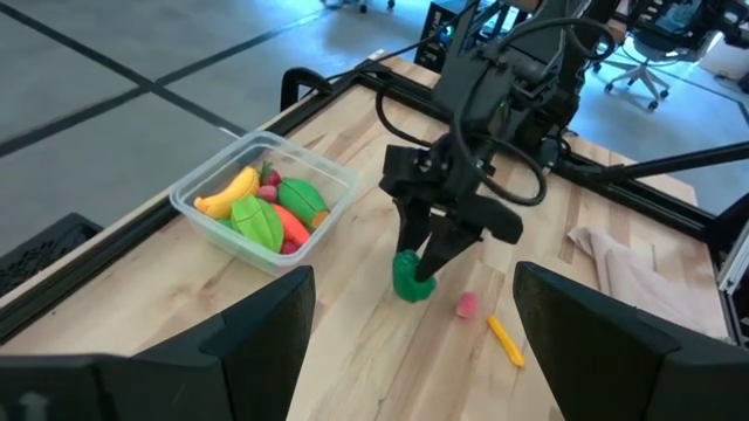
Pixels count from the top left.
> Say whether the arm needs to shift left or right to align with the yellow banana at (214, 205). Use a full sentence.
Relative to the gripper, the yellow banana at (214, 205) is on the left.
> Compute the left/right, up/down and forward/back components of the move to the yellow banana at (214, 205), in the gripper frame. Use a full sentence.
The TCP reaches the yellow banana at (214, 205) after a tool-frame translation of 20.5 centimetres left, 8.7 centimetres down and 32.8 centimetres forward.
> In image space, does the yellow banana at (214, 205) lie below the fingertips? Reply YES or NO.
NO.
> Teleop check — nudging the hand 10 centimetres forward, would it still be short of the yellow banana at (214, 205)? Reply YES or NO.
YES
